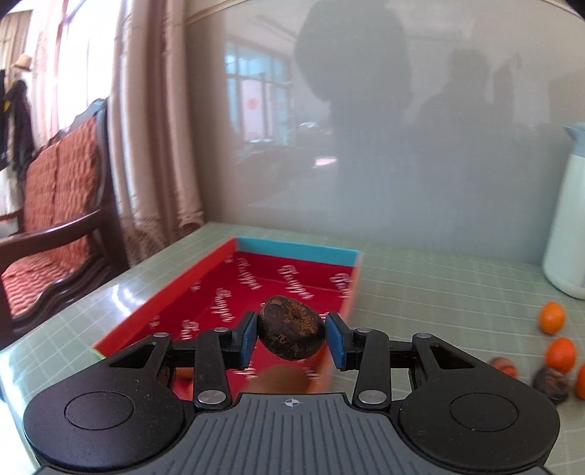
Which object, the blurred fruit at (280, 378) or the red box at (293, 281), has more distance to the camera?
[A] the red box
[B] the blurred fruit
A
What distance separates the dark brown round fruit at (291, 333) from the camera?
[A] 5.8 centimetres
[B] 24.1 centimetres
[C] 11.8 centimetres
C
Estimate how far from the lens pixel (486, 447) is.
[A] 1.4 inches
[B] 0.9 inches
A
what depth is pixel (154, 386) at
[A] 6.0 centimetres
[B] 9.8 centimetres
A
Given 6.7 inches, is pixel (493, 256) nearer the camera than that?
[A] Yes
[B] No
B
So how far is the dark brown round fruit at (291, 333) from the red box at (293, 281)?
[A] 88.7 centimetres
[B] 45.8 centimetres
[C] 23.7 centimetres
C
